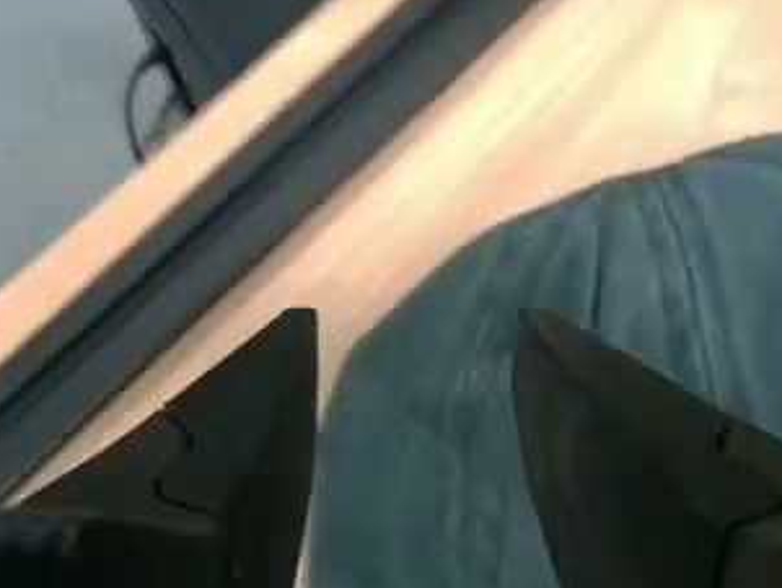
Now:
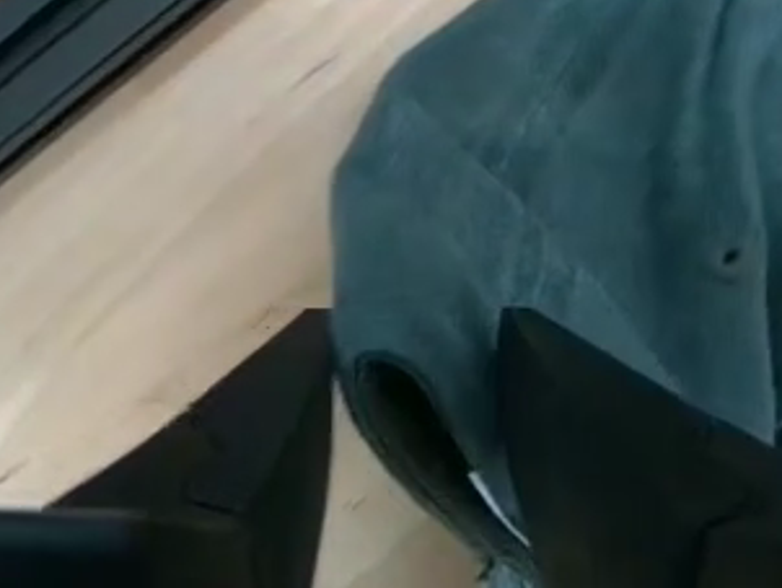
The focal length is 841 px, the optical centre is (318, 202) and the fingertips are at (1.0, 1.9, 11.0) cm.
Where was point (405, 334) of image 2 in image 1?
out of view
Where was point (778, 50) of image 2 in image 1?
[642, 315]
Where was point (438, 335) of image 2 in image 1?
[386, 582]
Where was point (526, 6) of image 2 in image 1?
[452, 291]
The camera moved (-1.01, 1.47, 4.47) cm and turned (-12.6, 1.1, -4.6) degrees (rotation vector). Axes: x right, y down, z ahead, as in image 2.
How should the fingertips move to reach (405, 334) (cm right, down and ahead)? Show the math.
In image 1: out of view, so can't triangulate
Depth by eye ≈ 10.8 cm
Right of the camera = (x − centre x) × depth / focal length = (405 − 318) × 10.8 / 841 = 1.1 cm
Down from the camera = (y − centre y) × depth / focal length = (334 − 202) × 10.8 / 841 = 1.7 cm
From the fingertips = (right, down, depth) − fingertips = (1.1, 1.7, 10.8) − (1.0, 1.9, 11.0) = (0.1, -0.2, -0.2) cm
Is that point where the fingertips would close? yes
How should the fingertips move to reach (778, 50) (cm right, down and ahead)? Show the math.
In image 1: (642, 315)
Lens distortion: small
With the camera's turn undone = (642, 315) rotated by (12.6, -1.1, 4.6) degrees = (618, 154)
Parallax in x = 618 − 778 = -160 px
Pixels from centre = 618 − 318 = 300 px
Depth = (focal length × move right − pixels from centre × move ahead) / parallax = (841 × (-1.01) − 300 × 4.47) / (-160) = (-849.41 − 1341) / (-160) = -2190.41 / (-160) = 13.7 cm
Right of the camera = (x − centre x) × depth / focal length = (778 − 318) × 13.7 / 841 = 7.5 cm
Down from the camera = (y − centre y) × depth / focal length = (50 − 202) × 13.7 / 841 = -2.5 cm
From the fingertips = (right, down, depth) − fingertips = (7.5, -2.5, 13.7) − (1.0, 1.9, 11.0) = (6.5, -4.4, 2.7) cm
Is that point where the fingertips would close? no
